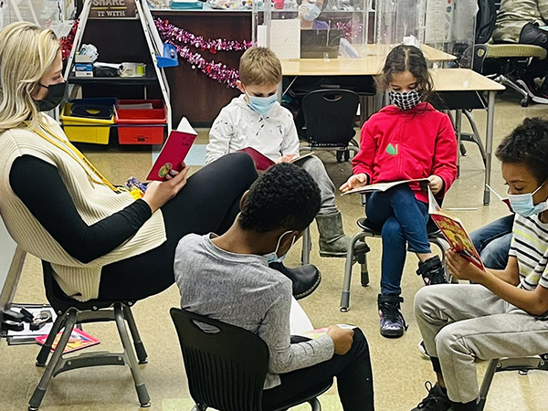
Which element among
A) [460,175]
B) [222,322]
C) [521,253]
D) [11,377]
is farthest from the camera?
[460,175]

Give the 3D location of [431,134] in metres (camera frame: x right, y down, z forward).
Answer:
(0.63, -0.28, 3.38)

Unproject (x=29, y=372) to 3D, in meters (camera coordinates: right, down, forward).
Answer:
(-0.84, 0.57, 2.92)

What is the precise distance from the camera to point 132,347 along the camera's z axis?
2759 mm

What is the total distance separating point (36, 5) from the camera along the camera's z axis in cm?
390

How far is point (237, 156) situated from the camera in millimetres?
2896

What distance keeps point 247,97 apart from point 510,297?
162 cm

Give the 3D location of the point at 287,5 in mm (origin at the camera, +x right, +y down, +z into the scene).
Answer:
(81, -1227, 5195)

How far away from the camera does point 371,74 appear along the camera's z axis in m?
4.84

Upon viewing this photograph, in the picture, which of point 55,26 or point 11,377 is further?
point 55,26

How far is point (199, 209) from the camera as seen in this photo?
2752 millimetres

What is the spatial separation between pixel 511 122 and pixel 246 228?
5.21 m

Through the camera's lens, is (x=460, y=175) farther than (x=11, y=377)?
Yes

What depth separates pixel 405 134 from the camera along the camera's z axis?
3387 mm

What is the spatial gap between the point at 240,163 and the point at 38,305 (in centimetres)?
113

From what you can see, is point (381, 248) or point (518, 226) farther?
point (381, 248)

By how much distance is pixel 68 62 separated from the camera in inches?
207

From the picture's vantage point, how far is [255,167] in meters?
3.00

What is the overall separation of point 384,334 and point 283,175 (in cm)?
141

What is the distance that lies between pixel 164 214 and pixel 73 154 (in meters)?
0.34

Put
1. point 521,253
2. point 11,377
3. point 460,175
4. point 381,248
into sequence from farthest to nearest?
1. point 460,175
2. point 381,248
3. point 11,377
4. point 521,253

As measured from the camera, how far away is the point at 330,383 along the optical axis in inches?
81.2

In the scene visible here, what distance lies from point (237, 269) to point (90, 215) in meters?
0.82
